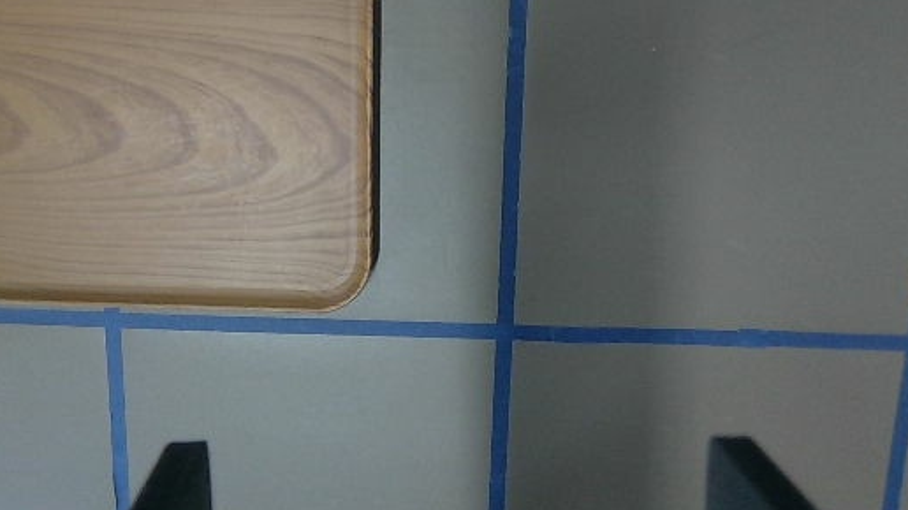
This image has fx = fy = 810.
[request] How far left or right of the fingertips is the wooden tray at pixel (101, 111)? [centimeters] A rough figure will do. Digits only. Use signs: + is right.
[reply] -18
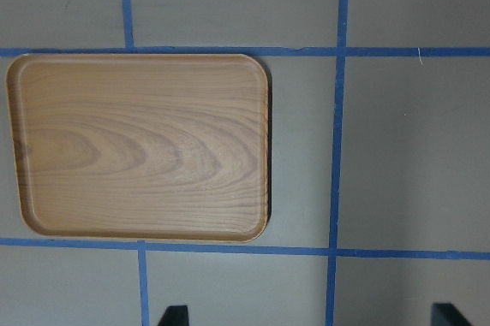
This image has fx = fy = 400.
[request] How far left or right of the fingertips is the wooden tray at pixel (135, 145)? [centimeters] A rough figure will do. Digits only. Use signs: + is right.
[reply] -18
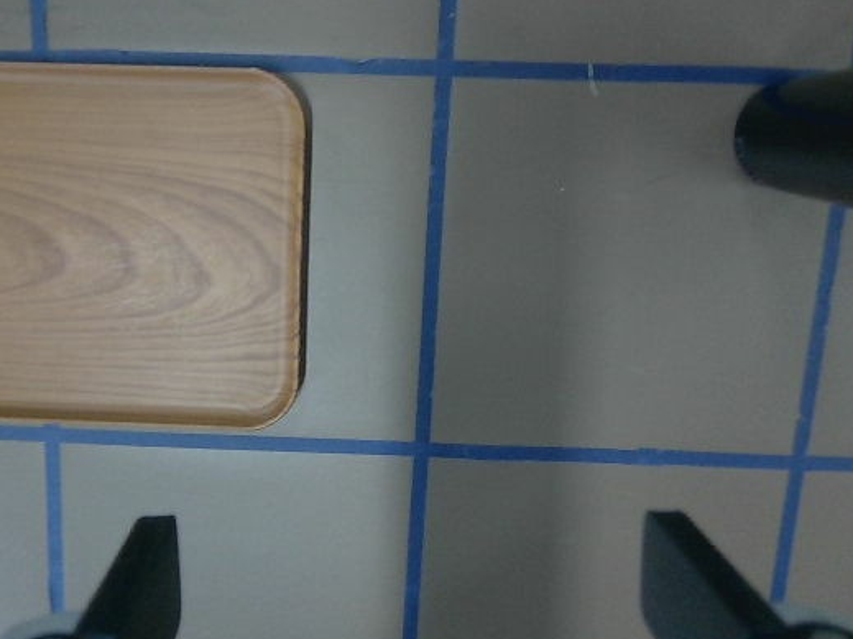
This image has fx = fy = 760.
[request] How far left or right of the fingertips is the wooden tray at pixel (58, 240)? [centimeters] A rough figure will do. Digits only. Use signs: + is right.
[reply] -19
